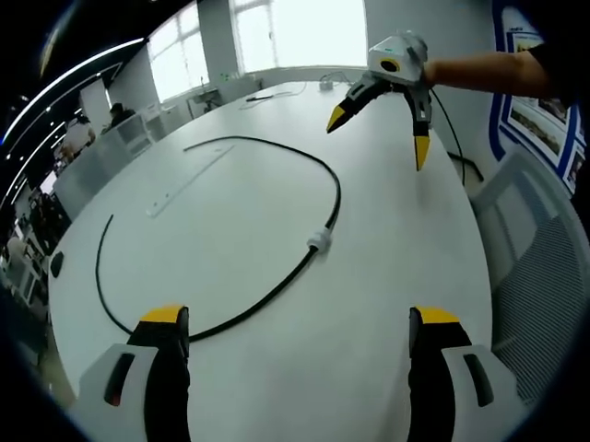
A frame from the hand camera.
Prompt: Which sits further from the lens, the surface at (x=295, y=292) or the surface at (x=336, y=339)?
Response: The surface at (x=295, y=292) sits farther back.

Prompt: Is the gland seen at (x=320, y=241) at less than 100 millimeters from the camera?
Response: No.

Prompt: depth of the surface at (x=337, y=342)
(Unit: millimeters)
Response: Somewhere near 157 millimeters.

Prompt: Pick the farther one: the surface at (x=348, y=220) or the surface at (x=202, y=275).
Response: It's the surface at (x=348, y=220).

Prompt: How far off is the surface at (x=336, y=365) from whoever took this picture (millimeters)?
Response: Maybe 141 millimeters.

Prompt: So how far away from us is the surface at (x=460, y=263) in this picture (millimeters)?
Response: Estimated at 190 millimeters.

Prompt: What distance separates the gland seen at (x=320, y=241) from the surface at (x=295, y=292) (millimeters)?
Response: It's about 64 millimeters.

